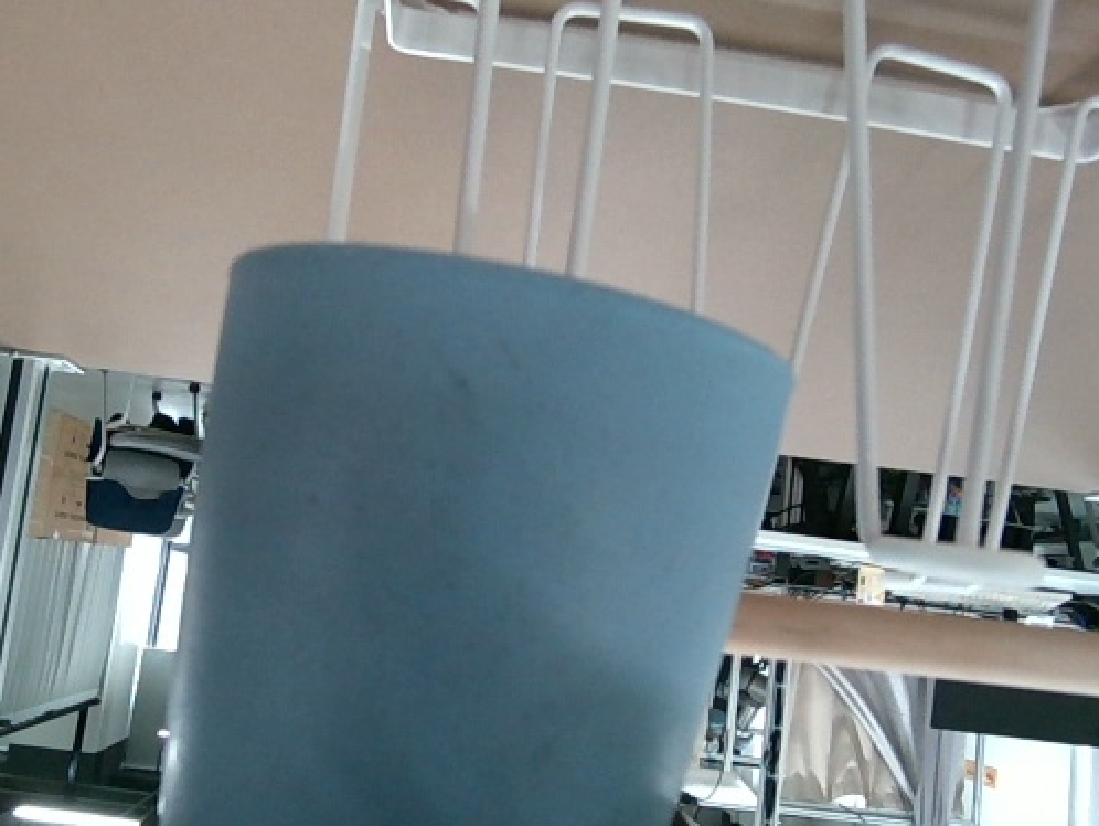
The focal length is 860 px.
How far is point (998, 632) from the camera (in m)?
0.179
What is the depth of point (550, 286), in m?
0.089
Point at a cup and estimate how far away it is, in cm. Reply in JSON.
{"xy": [471, 641], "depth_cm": 9.6}
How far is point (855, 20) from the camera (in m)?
0.207
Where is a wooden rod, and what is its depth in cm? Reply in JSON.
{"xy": [954, 637], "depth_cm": 17.8}
